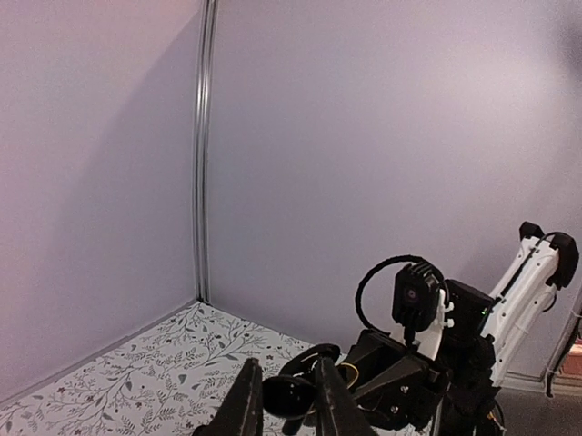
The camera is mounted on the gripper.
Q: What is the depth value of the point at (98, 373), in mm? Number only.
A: 529
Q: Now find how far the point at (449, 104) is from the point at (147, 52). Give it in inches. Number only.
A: 27.4
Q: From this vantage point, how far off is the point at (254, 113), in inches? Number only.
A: 30.1
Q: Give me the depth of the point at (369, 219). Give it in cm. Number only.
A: 68.1
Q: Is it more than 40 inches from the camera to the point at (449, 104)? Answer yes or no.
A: No
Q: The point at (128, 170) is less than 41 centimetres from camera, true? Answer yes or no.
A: No
